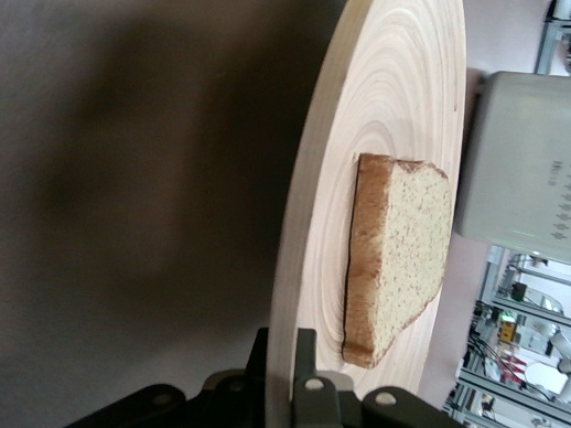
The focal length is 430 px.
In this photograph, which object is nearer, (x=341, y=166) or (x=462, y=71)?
(x=341, y=166)

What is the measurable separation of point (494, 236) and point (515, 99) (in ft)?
0.620

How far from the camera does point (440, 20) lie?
243 mm

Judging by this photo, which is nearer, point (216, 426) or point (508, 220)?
point (216, 426)

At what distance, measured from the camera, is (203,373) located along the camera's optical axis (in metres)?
0.206

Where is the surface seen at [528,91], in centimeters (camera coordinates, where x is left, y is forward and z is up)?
(-31.3, 52.7, 15.8)

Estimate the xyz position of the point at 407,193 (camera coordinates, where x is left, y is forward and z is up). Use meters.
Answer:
(-0.069, 0.239, 0.012)

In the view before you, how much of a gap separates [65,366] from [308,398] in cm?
8.3

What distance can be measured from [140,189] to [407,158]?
7.23 inches

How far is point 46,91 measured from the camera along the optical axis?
0.118 meters

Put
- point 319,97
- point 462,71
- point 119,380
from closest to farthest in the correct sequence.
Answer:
point 319,97 < point 119,380 < point 462,71

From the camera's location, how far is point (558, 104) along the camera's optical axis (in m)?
0.509

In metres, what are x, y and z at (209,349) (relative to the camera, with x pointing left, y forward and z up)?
(0.036, 0.206, -0.064)

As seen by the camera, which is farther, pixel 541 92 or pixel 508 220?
pixel 508 220

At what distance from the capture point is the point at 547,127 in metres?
0.521

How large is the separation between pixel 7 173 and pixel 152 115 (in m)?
0.048

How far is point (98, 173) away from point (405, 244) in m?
0.173

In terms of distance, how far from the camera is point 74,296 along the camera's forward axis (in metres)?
0.140

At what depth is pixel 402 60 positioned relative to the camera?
9.00 inches

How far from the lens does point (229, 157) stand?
18.5cm

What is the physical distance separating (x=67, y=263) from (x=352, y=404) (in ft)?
0.310

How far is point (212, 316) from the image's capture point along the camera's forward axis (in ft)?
0.660

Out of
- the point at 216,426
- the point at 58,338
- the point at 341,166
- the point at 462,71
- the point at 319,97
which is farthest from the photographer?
the point at 462,71
